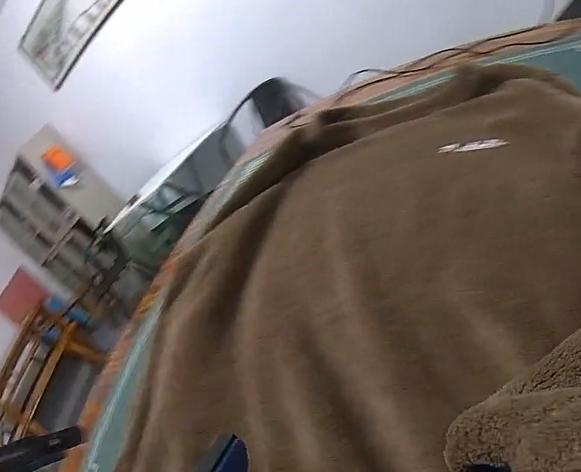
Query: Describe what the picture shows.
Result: A tilted, slightly blurry view of a brown fleecy garment laid over a table, with shelving, wooden furniture and a pale wall in the background.
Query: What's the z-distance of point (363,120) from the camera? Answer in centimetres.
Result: Around 51.8 cm
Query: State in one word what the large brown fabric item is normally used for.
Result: Wearing
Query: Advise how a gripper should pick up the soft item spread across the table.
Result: Pinch a fold gently and lift slowly.
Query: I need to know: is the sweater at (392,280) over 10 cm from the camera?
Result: Yes
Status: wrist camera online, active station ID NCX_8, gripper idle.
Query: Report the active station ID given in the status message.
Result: NCX_8
